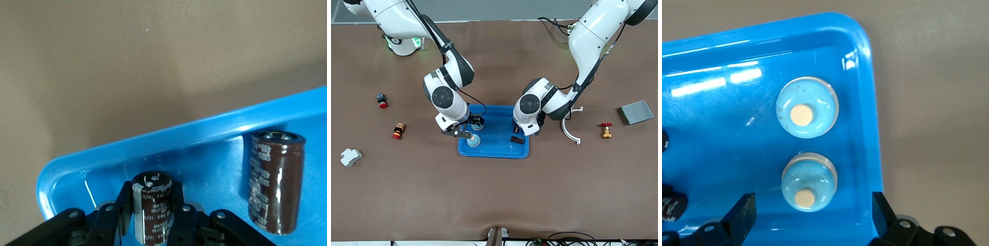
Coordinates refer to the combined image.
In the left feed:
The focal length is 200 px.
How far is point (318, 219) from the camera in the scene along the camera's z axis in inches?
5.83

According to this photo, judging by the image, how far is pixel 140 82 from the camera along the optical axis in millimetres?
146

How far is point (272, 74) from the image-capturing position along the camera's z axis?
0.429ft

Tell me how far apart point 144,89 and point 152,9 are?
0.054 meters

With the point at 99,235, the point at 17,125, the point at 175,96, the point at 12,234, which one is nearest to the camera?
the point at 99,235

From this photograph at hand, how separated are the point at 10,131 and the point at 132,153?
0.422ft

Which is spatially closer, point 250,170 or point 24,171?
point 250,170

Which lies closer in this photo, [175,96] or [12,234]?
[175,96]

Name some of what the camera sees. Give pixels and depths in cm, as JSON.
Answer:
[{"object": "spare capacitor", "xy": [276, 179], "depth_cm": 12.0}, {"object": "upright electrolytic capacitor", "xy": [151, 205], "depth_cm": 13.0}]

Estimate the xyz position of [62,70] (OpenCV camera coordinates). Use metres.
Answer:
(-0.080, -0.042, 0.153)

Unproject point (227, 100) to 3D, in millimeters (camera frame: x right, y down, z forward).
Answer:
(44, -17, 139)

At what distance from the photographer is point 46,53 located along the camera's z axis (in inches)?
5.98

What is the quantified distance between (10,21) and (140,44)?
0.340 ft

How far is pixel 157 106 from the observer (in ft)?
0.486

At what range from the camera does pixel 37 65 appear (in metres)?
0.155

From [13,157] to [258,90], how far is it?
214 mm

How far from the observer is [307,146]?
0.136 meters

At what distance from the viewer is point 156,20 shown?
0.440 ft
